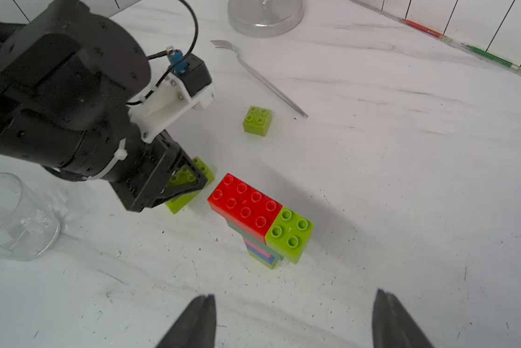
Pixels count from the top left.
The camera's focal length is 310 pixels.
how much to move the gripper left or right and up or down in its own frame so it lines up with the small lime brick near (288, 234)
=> 0.006 m left / 0.103 m down.
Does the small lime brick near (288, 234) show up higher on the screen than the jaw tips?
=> Yes.
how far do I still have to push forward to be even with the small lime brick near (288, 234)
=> 0.139 m.
